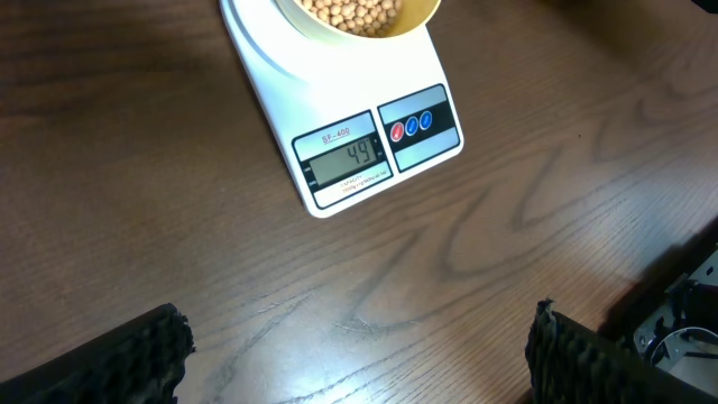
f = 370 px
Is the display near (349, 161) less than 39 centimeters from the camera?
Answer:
Yes
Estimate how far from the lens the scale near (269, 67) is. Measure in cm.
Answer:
25.0 centimeters
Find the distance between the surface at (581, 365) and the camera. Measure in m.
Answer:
0.078 meters
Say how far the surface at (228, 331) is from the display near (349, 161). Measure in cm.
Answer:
14.9 centimeters
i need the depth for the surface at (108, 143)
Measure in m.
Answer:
0.232 meters
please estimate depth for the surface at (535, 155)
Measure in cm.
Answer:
37.2 centimeters
